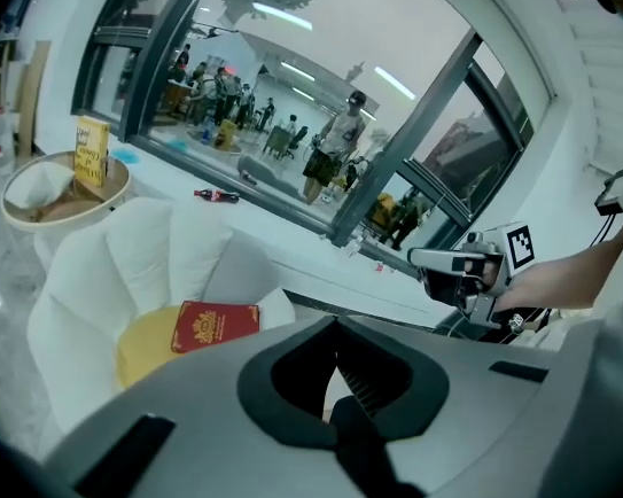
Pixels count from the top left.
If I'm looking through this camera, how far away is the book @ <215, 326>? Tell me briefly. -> 0.494 m.
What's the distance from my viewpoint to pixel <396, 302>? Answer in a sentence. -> Pixel <396, 302> sits about 1.074 m away.
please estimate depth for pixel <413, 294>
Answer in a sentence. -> Its depth is about 1.117 m.
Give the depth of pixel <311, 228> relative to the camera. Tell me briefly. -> 1.072 m from the camera.
